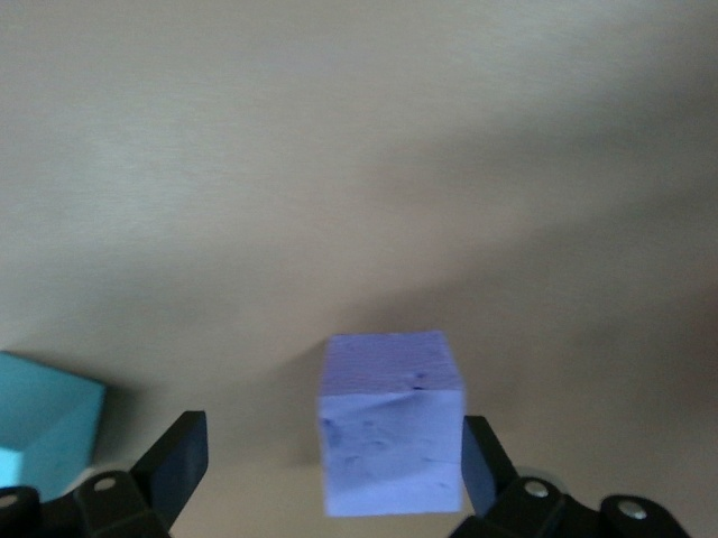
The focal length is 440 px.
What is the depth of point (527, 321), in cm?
22.8
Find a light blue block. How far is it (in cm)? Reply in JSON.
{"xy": [51, 408], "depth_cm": 21.1}
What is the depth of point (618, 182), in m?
0.21
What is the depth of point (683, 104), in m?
0.20
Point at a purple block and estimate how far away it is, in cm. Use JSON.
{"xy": [393, 406], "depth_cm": 17.5}
